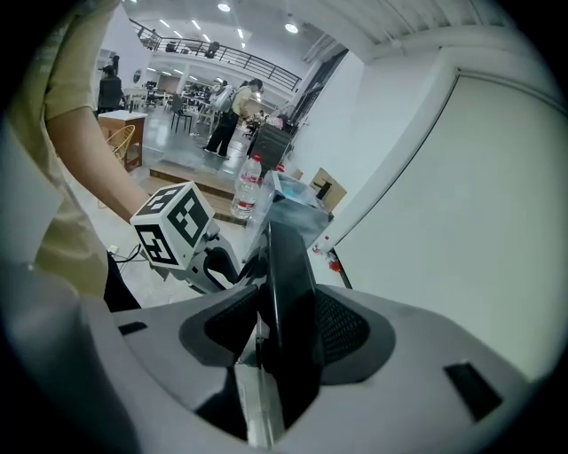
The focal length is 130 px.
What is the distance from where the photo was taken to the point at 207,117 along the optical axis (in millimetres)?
3209

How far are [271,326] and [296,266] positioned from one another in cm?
5.4

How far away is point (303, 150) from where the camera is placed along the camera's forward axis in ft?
7.012

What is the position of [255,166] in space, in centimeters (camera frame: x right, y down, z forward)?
(-39.3, -71.8, 162.8)

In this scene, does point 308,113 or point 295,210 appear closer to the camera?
point 295,210

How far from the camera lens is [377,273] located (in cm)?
83.3

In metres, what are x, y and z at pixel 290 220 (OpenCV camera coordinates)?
(0.036, -0.014, 0.989)

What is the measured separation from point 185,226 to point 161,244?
3.4 cm

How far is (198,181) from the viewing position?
5.039ft

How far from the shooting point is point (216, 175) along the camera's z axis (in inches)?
71.67

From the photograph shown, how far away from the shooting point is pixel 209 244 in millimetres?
206

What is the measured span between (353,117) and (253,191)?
1370 mm

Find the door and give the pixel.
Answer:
(453, 204)

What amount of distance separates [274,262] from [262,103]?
6.948m

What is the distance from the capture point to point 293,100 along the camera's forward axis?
4.502 metres

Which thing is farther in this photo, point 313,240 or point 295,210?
point 313,240

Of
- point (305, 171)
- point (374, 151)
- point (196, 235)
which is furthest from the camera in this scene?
point (305, 171)

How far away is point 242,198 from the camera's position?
1.431 metres
